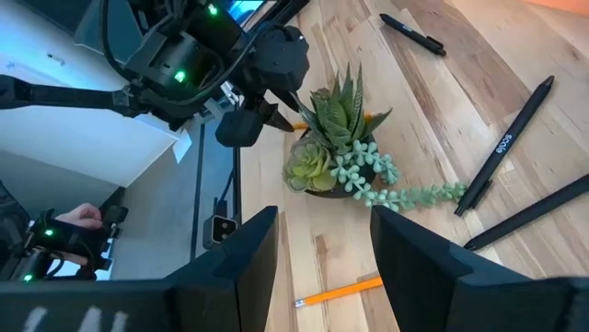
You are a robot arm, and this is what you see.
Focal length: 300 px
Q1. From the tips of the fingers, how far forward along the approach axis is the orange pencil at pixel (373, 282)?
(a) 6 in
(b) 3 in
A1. a

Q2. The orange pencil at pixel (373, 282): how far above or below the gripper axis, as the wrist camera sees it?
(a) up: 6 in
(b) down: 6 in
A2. b

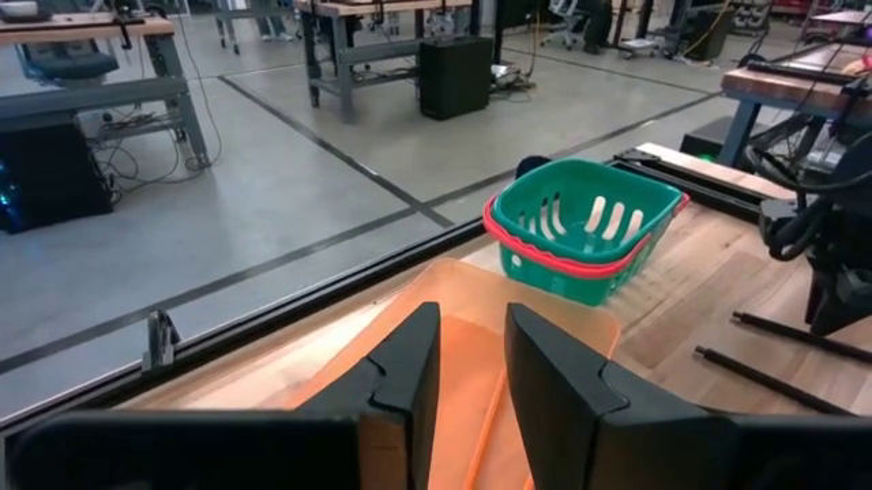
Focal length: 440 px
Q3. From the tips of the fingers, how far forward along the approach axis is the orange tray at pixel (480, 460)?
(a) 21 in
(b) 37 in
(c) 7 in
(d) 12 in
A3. c

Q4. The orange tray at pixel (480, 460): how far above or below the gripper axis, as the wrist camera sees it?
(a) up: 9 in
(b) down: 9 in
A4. b

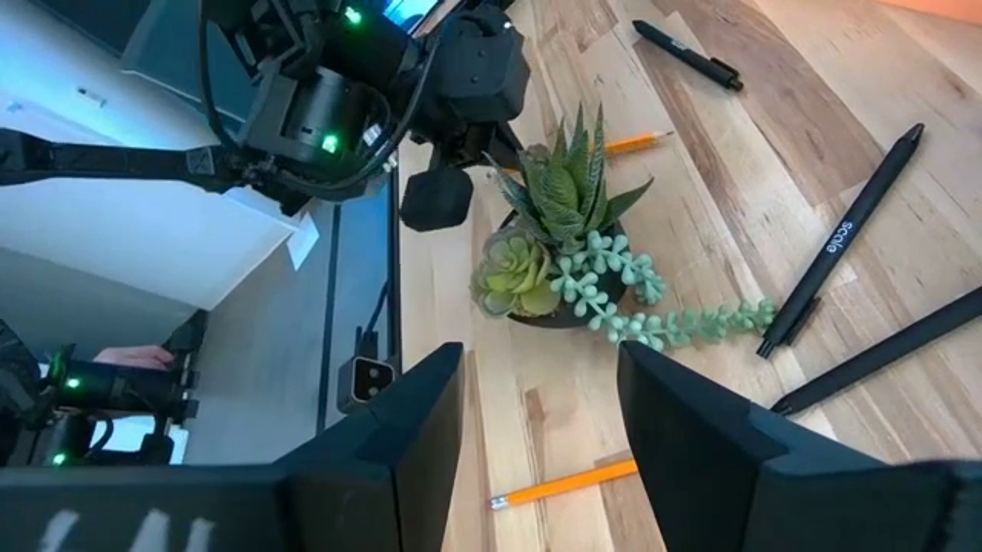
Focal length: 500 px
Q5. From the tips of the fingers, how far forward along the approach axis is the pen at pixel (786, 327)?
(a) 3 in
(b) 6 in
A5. b

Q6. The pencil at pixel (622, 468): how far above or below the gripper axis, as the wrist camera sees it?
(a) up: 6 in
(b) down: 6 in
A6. b

